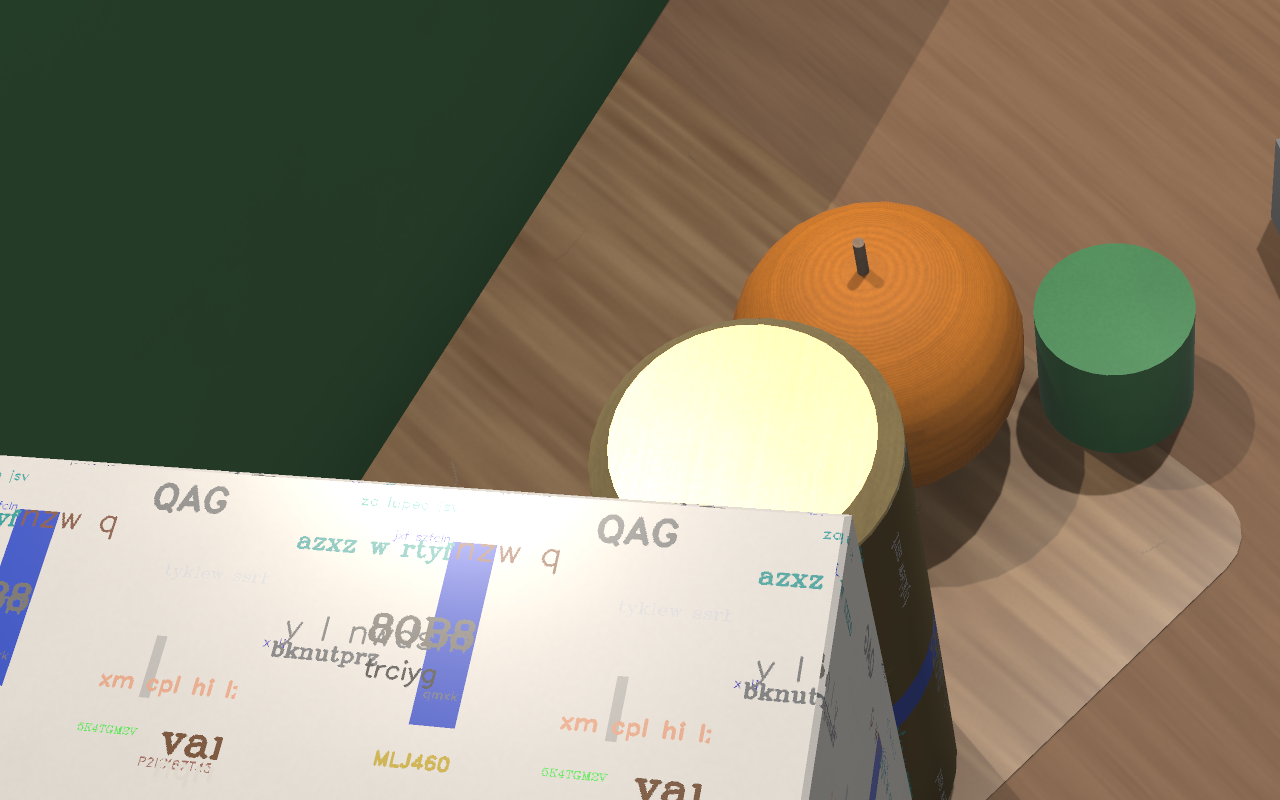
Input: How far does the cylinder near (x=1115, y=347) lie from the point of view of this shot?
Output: 20.6 in
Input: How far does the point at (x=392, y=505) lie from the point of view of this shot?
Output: 12.7 in
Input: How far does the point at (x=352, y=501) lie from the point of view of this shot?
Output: 12.7 in
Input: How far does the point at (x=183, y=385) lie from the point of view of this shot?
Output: 19.7 in
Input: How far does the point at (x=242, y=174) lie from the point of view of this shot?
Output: 19.4 in
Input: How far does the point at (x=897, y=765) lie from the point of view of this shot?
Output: 14.4 in
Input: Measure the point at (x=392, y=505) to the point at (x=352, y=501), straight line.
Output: 0.2 in
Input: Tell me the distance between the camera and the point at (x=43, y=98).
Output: 17.0 in
